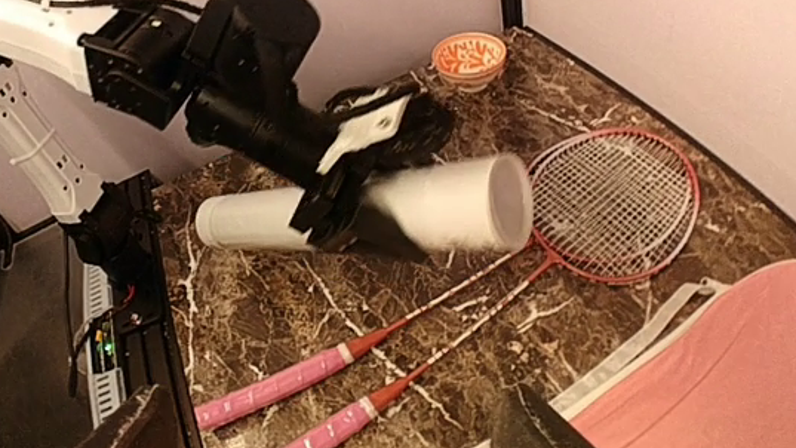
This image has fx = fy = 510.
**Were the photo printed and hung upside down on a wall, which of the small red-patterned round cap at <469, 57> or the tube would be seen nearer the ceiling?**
the tube

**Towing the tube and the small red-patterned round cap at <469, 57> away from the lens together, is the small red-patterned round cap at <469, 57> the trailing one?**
no

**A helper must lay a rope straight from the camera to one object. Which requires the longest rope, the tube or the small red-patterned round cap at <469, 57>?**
the small red-patterned round cap

